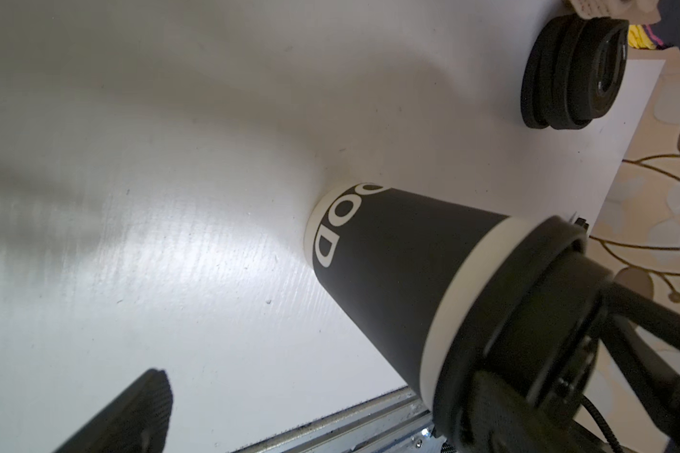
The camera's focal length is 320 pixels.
Q1. Required end-effector translation to the cup near (389, 278)?
A1. Your fingertips get to the cup near (389, 278) if you move the hand 2.8 centimeters right, 0.4 centimeters up and 4.2 centimeters forward.

